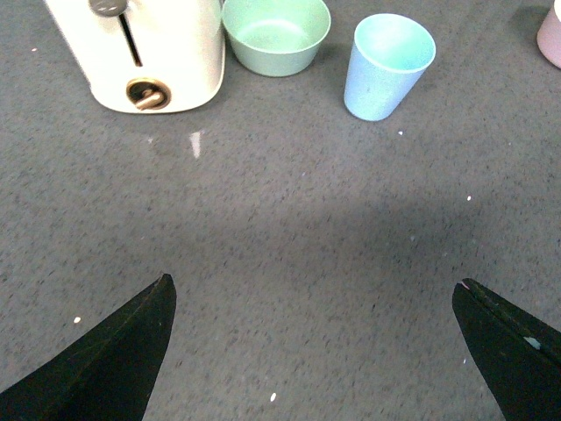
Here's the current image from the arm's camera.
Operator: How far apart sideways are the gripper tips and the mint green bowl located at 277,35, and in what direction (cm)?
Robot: 1.1 cm to the left
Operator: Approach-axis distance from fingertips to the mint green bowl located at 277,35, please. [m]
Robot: 0.398 m
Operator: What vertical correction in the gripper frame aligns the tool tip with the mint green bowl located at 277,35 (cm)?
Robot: 4.7 cm up
